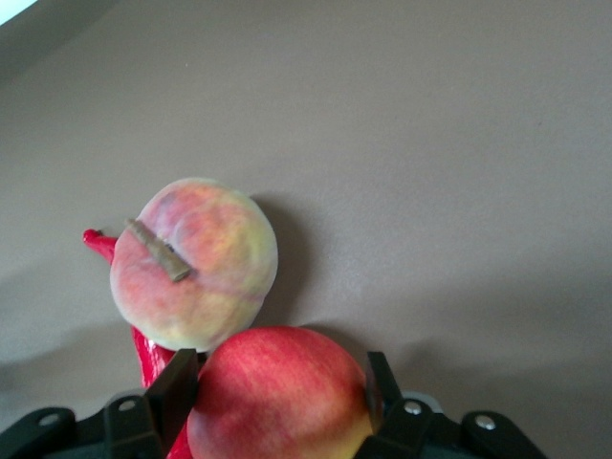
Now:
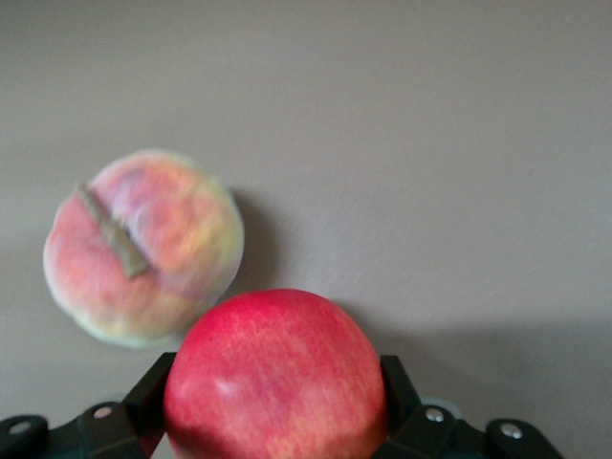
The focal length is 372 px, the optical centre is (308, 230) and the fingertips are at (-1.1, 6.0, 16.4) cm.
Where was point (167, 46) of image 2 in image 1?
[173, 82]
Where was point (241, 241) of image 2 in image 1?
[272, 240]
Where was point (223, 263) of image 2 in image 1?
[256, 259]
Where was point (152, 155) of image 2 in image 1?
[181, 181]
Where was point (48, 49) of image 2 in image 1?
[73, 109]
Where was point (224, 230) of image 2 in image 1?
[251, 229]
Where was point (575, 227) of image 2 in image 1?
[595, 168]
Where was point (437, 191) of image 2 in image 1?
[452, 162]
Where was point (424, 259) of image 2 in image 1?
[452, 230]
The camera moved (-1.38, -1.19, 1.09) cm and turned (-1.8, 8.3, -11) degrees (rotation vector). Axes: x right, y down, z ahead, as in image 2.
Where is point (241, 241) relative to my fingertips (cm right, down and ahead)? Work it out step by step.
In image 1: (272, 240)
Lens distortion: small
Without the rotation = (272, 240) rotated by (1.8, -8.3, 11) degrees = (217, 216)
Parallax in y = 216 - 241 = -25 px
Pixels from centre = 216 - 230 = -14 px
Depth = (focal length · move down - pixels from centre · move ahead) / parallax = (372 · (-1.19) - (-14) · 1.09) / (-25) = (-442.68 - (-15.26)) / (-25) = -427.42 / (-25) = 17.1 cm
Right of the camera = (x - centre x) · depth / focal length = (241 - 308) · 17.1 / 372 = -3.1 cm
Down from the camera = (y - centre y) · depth / focal length = (241 - 230) · 17.1 / 372 = 0.5 cm
Offset = (right, down, depth) - fingertips = (-3.1, 0.5, 17.1) - (-1.1, 6.0, 16.4) = (-2.0, -5.5, 0.7) cm
Between the fingers? no
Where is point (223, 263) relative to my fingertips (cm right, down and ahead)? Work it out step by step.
In image 1: (256, 259)
Lens distortion: small
Without the rotation = (256, 259) rotated by (1.8, -8.3, 11) degrees = (196, 232)
Parallax in y = 232 - 263 = -31 px
Pixels from centre = 232 - 230 = 2 px
Depth = (focal length · move down - pixels from centre · move ahead) / parallax = (372 · (-1.19) - 2 · 1.09) / (-31) = (-442.68 - 2.18) / (-31) = -444.86 / (-31) = 14.4 cm
Right of the camera = (x - centre x) · depth / focal length = (223 - 308) · 14.4 / 372 = -3.3 cm
Down from the camera = (y - centre y) · depth / focal length = (263 - 230) · 14.4 / 372 = 1.3 cm
Offset = (right, down, depth) - fingertips = (-3.3, 1.3, 14.4) - (-1.1, 6.0, 16.4) = (-2.2, -4.7, -2.0) cm
Between the fingers? no
